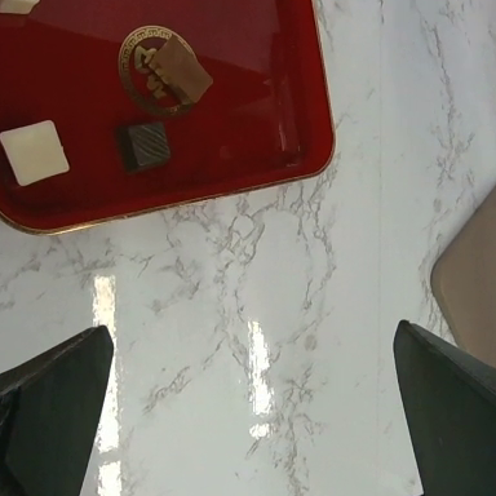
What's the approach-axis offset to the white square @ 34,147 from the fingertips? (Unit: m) 0.131 m
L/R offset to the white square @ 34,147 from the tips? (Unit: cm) Left by 11.0 cm
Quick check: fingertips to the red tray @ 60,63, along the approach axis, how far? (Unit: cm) 18.5 cm
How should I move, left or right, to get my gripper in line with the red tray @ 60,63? Left
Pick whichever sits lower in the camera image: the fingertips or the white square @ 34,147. The fingertips
